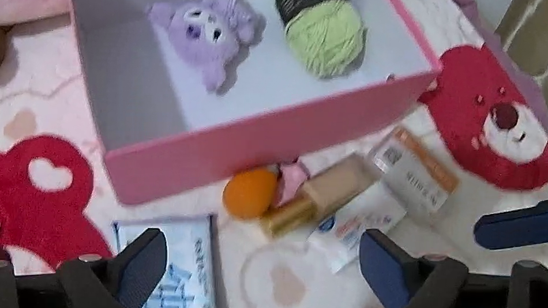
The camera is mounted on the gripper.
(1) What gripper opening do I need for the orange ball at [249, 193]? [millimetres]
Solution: 43
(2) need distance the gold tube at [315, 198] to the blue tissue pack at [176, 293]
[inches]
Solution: 5.5
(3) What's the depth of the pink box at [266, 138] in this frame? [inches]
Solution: 12.7
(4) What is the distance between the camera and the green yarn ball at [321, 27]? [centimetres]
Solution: 39.4
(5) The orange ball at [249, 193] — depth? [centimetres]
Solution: 34.8
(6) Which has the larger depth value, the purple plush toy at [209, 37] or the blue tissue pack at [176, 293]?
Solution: purple plush toy
